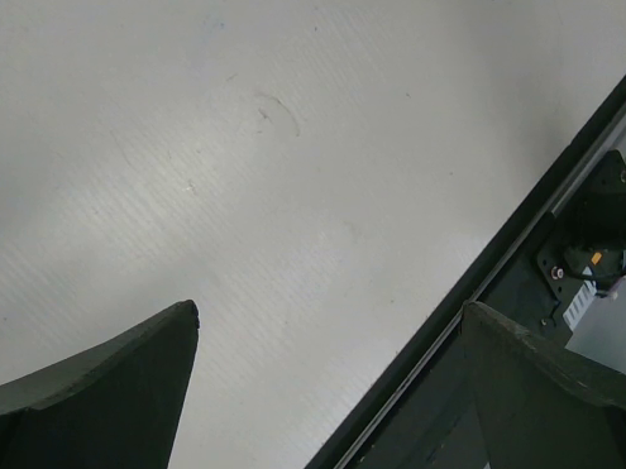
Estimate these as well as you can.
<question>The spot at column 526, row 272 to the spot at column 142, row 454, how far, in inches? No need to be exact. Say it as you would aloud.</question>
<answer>nineteen inches</answer>
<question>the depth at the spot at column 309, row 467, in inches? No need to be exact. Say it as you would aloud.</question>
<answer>sixteen inches</answer>
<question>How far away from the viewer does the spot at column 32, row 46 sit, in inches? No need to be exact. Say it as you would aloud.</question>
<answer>twelve inches</answer>
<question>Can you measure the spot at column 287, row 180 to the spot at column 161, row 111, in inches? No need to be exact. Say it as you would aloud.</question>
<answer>four inches</answer>
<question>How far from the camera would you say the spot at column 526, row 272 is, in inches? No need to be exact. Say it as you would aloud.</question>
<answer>twenty inches</answer>
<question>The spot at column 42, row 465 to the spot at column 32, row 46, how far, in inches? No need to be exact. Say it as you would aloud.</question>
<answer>twelve inches</answer>
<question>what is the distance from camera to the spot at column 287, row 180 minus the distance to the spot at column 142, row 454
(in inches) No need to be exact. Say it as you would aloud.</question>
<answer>eleven inches</answer>
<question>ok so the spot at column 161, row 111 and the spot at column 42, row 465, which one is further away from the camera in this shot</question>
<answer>the spot at column 161, row 111</answer>
